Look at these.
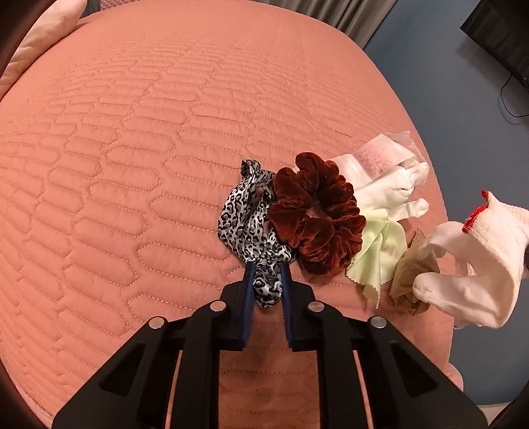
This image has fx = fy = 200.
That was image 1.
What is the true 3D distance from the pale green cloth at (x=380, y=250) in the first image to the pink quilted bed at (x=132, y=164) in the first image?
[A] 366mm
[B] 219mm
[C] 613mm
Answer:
B
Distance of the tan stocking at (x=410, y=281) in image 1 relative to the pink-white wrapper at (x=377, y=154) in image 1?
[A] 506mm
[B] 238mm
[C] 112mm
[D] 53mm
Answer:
C
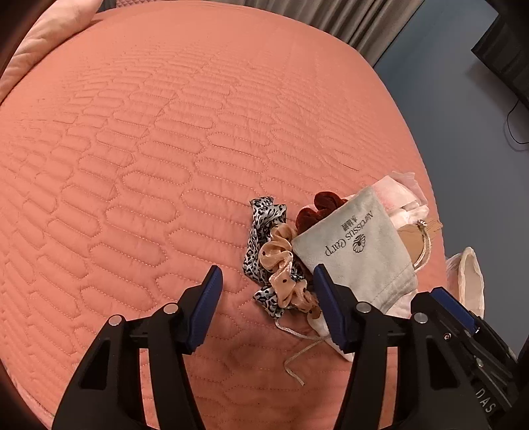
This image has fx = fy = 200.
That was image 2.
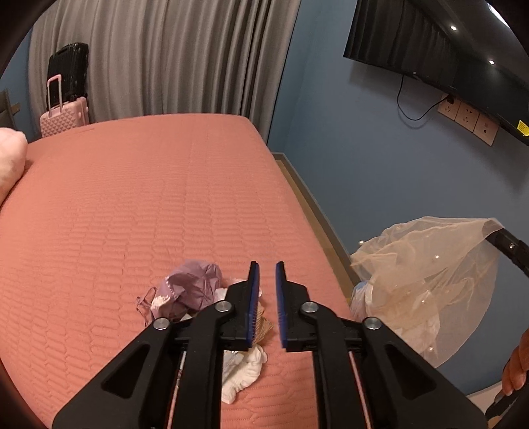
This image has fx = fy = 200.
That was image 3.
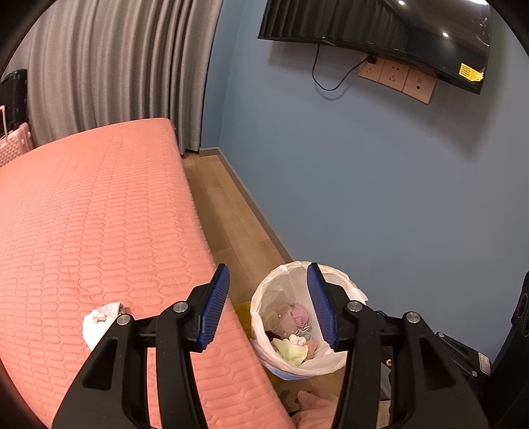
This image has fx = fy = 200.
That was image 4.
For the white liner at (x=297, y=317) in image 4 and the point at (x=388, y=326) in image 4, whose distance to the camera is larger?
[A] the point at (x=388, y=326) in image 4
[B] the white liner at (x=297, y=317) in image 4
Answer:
B
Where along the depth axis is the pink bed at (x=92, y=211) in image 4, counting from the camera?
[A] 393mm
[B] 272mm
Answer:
A
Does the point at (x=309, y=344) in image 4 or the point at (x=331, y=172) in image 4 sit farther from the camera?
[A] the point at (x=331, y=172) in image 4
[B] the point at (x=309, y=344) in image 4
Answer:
A
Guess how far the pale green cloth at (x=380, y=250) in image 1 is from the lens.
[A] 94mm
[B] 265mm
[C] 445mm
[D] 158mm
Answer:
D
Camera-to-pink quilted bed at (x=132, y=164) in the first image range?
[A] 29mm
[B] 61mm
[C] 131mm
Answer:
C
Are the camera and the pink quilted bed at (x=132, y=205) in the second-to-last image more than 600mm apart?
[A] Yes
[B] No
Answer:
B
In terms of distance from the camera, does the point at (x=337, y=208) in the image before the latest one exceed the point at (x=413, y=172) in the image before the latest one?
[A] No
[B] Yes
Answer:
B
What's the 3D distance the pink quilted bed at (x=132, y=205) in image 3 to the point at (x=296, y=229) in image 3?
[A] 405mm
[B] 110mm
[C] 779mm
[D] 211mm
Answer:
A
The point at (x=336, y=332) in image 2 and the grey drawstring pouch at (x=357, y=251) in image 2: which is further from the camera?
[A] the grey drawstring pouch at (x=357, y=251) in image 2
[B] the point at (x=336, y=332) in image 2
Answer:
A
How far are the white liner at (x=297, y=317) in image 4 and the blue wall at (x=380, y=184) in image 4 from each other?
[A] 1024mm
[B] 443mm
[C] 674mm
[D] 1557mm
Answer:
B
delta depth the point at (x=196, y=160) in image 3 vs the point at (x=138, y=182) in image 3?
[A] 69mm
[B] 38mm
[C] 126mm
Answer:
C
